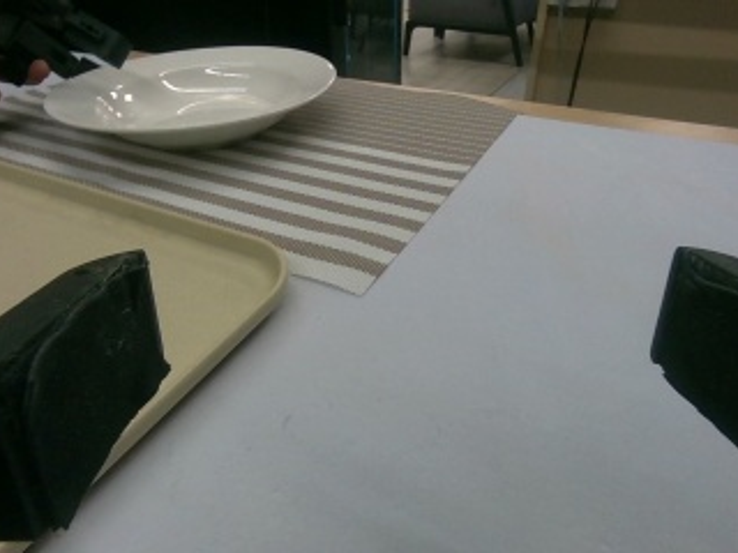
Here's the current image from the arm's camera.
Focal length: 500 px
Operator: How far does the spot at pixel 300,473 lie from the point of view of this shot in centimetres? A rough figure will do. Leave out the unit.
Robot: 16
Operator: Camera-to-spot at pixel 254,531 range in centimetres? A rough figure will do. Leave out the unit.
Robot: 14
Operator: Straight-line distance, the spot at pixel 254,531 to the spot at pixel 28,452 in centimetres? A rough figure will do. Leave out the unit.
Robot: 10
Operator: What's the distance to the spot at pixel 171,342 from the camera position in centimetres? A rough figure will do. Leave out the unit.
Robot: 20
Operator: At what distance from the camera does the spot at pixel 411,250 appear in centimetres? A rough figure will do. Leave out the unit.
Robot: 25
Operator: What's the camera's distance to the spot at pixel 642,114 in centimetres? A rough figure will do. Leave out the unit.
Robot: 132
